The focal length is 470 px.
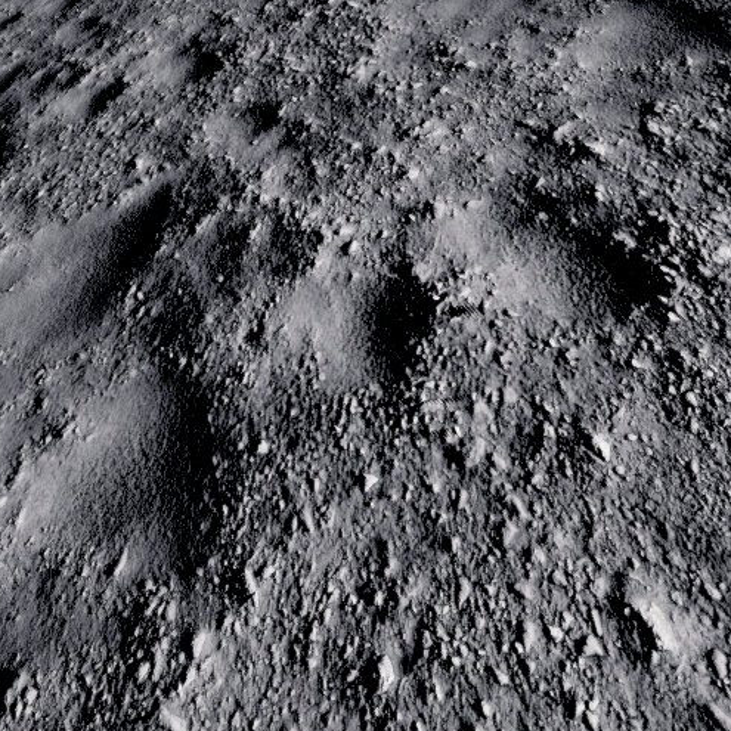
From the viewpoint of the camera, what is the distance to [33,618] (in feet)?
6.49

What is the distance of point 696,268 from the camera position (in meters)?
2.08

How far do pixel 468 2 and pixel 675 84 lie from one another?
2.01m

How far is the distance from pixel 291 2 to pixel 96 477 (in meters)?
4.86

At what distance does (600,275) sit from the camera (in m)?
2.17

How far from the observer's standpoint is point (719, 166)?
2336 mm

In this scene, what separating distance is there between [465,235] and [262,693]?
2143 millimetres

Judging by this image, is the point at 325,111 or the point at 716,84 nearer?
the point at 716,84

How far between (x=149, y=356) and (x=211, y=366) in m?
0.40

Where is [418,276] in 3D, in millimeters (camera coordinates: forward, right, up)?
(2405, 275, 465)

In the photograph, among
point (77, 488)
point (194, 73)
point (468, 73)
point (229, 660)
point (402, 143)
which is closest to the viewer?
point (229, 660)

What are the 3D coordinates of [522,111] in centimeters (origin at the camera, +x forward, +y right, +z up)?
(289, 100, 163)

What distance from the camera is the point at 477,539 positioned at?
1.75m

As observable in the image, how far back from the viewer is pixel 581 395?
6.30 ft

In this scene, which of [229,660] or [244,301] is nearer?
[229,660]

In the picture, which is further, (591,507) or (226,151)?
(226,151)

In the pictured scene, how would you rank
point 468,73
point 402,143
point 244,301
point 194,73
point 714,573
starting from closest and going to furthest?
point 714,573 → point 244,301 → point 402,143 → point 468,73 → point 194,73

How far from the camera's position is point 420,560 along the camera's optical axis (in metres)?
1.76

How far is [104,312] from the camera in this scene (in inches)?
110

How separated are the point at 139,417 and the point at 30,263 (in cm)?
177

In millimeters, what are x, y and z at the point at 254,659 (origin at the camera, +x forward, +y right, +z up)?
(1723, -380, -1002)

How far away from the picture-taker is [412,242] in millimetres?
2531

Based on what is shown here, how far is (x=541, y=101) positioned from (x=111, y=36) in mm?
5156
